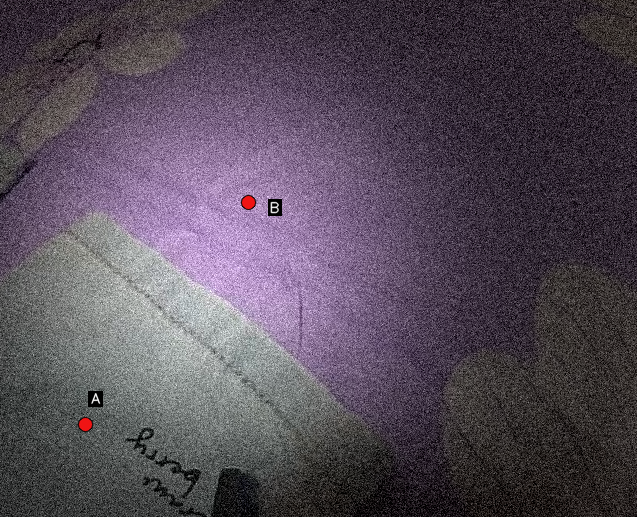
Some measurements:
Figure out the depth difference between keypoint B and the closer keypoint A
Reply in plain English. 4.7 cm.
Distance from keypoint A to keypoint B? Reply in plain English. They're about 8.8 cm apart.
